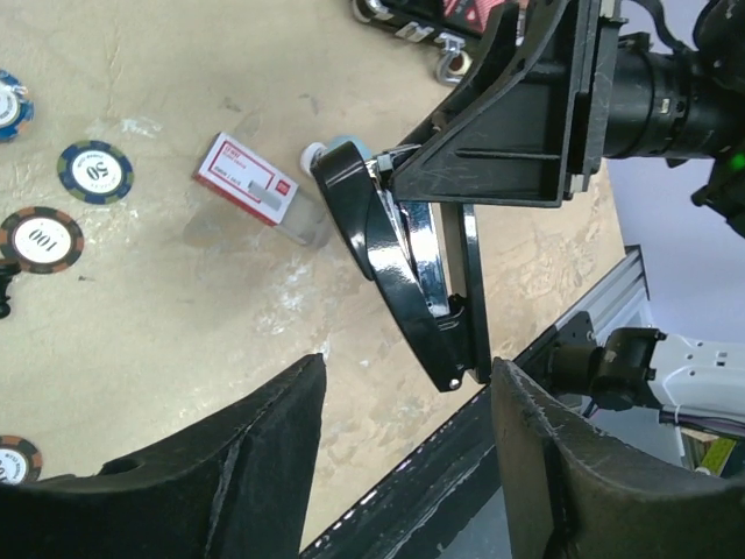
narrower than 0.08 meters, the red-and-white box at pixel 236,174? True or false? true
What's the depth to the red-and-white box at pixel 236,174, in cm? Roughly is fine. 36 centimeters
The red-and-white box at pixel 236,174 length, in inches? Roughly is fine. 3 inches
